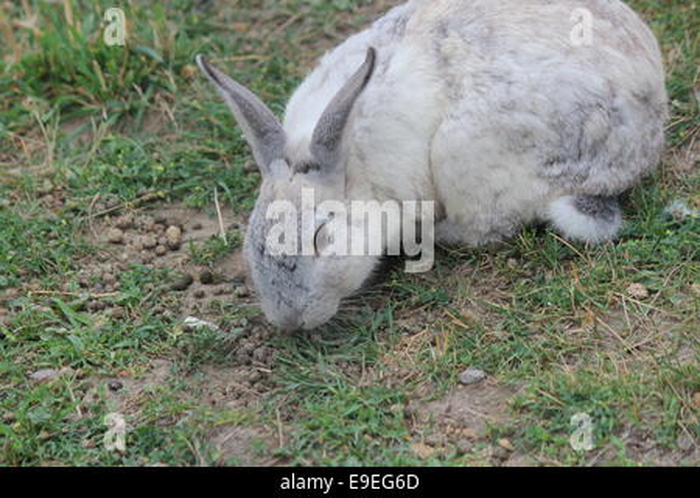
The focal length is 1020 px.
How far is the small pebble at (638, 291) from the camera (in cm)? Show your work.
Endpoints: (626, 290), (648, 290)
Real size ~ 9.6 cm
Apparent size = 648 - 626 = 22 px
Depth = focal length * real size / apparent size = 1020 * 9.6 / 22 = 445.1 cm
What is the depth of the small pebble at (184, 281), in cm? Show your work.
Endpoints: (172, 288), (192, 277)
Real size ~ 11.1 cm
Apparent size = sqrt((192 - 172)**2 + (288 - 277)**2) = 23 px
Depth = focal length * real size / apparent size = 1020 * 11.1 / 23 = 492.3 cm
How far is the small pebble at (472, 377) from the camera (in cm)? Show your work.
Endpoints: (458, 379), (485, 373)
Real size ~ 11.5 cm
Apparent size = sqrt((485 - 458)**2 + (379 - 373)**2) = 28 px
Depth = focal length * real size / apparent size = 1020 * 11.5 / 28 = 418.9 cm
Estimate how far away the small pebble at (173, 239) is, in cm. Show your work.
Endpoints: (173, 225), (173, 250)
Real size ~ 12.9 cm
Apparent size = 250 - 225 = 25 px
Depth = focal length * real size / apparent size = 1020 * 12.9 / 25 = 526.3 cm
